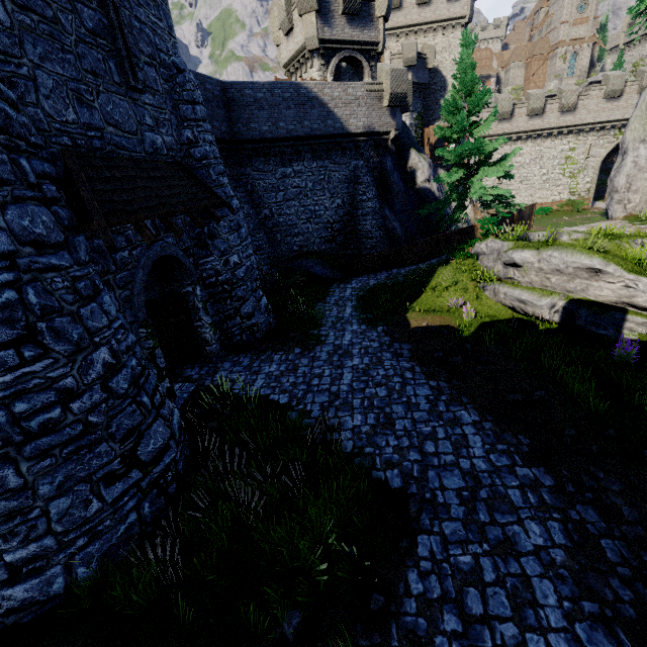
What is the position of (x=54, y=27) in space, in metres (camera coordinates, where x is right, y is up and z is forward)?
(-5.05, 5.55, 6.07)

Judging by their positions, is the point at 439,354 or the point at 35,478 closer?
the point at 35,478

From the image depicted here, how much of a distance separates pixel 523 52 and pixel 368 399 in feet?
301

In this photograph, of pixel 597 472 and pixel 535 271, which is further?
pixel 535 271

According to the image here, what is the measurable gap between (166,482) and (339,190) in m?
19.1

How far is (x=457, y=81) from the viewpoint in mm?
16797

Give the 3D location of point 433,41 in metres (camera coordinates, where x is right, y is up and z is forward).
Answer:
(12.24, 31.41, 36.09)

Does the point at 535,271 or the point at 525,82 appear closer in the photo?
the point at 535,271

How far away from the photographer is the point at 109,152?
7.28 metres

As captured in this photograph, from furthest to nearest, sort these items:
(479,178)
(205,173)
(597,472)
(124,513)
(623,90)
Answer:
(623,90), (479,178), (205,173), (597,472), (124,513)

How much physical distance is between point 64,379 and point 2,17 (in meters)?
5.86

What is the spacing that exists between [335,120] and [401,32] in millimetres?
27832

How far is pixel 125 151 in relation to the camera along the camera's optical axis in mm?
7809

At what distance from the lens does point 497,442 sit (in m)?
6.93

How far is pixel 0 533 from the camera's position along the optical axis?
4.65 metres

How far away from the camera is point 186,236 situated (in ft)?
34.0

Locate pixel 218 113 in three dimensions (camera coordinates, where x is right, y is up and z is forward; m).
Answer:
(-5.10, 10.23, 15.78)

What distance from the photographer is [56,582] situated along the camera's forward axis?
16.3 ft

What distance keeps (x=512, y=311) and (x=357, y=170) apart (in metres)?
13.8

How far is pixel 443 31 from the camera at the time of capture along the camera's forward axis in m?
35.6

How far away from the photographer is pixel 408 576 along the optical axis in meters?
4.83

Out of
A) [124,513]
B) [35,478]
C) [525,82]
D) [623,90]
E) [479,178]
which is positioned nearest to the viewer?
[35,478]

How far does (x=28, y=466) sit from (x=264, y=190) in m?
17.4
